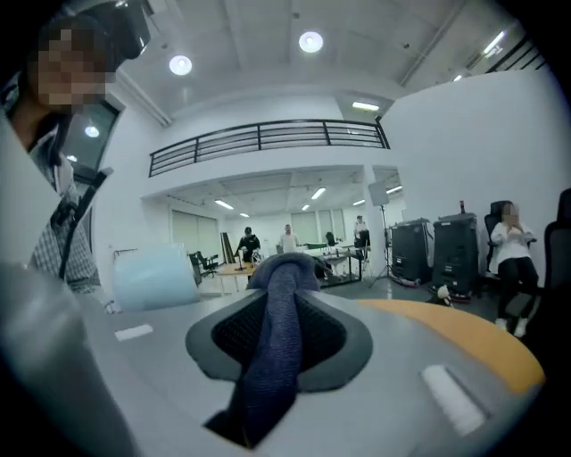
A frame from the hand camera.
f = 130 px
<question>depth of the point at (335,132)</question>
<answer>About 2.39 m.</answer>
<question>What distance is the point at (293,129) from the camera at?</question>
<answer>About 2.39 m.</answer>
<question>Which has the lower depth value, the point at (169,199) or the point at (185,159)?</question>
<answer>The point at (185,159).</answer>
